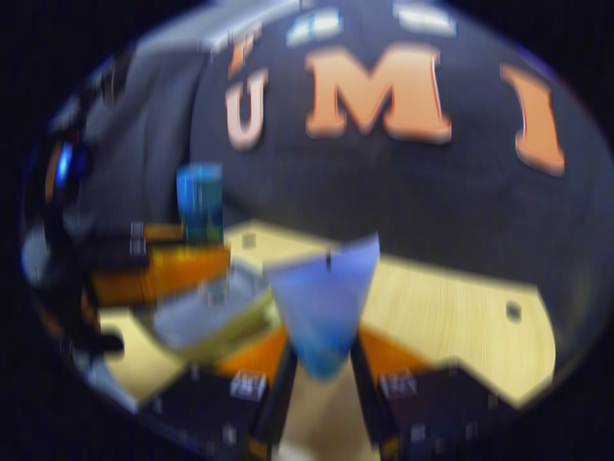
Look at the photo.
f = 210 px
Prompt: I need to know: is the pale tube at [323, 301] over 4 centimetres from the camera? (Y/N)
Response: Y

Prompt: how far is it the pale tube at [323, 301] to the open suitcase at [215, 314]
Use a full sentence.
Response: A string stretched from the pale tube at [323, 301] to the open suitcase at [215, 314] would measure 36.6 centimetres.

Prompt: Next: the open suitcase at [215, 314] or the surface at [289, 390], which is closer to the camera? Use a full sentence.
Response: In the comparison between the open suitcase at [215, 314] and the surface at [289, 390], the closer to the camera is the surface at [289, 390].

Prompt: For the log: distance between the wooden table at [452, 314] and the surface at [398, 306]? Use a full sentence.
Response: The distance from the wooden table at [452, 314] to the surface at [398, 306] is 12.7 centimetres.

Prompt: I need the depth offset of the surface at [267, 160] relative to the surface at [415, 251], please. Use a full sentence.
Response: In this image, the surface at [267, 160] is behind the surface at [415, 251] by roughly 14.3 centimetres.

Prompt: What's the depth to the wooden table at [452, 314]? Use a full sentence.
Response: The wooden table at [452, 314] appears at a camera distance of 31.3 centimetres.

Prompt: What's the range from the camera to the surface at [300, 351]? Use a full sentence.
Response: From the lens, the surface at [300, 351] is about 10.0 centimetres away.

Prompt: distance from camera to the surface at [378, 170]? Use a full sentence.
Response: The estimated depth of the surface at [378, 170] from the camera is 44.4 centimetres.

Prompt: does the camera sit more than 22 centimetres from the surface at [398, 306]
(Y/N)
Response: Y

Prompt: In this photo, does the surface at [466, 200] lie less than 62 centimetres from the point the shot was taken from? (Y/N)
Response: Y

